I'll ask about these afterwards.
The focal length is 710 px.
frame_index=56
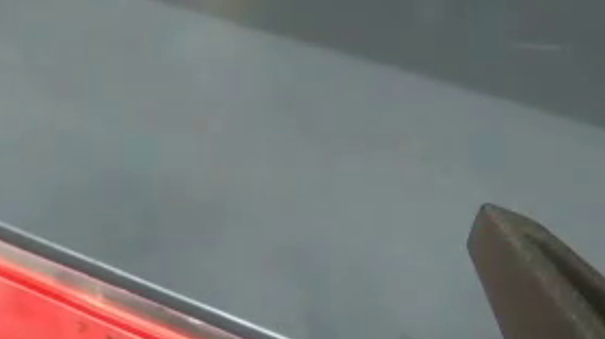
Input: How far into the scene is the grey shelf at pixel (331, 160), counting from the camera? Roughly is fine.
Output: Around 247 millimeters.
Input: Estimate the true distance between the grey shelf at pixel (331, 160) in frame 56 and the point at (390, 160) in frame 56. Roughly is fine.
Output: Straight line: 20 millimeters.
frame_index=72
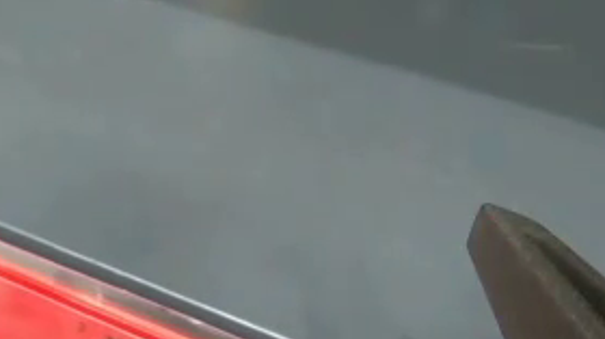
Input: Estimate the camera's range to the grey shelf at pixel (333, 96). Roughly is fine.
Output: Estimated at 268 millimeters.
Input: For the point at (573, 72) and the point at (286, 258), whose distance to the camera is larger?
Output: The point at (573, 72) is further away.
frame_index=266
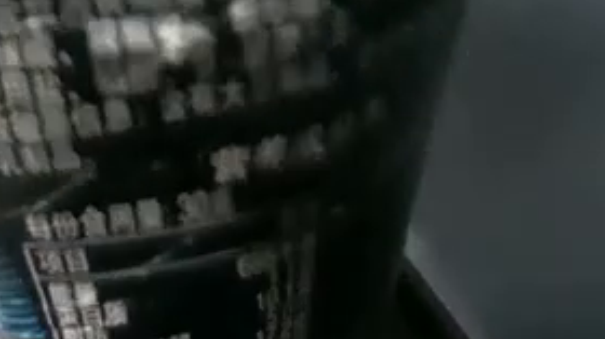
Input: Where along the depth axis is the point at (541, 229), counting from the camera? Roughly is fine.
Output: Looks like 228 millimeters.
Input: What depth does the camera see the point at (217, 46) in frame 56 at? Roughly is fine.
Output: 277 millimeters from the camera.
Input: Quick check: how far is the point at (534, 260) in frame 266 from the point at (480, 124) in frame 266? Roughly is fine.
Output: I get 60 millimeters.
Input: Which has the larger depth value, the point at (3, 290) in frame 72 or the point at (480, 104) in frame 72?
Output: The point at (480, 104) in frame 72, it's more distant.
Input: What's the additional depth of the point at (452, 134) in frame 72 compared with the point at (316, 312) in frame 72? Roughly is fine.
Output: That's about 57 millimeters.
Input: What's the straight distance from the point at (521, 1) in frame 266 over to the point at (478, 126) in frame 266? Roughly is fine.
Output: Close to 79 millimeters.
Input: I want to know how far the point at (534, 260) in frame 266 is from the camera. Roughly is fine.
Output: That's 219 millimeters.
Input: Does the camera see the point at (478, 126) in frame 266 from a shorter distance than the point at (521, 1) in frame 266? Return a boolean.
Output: True
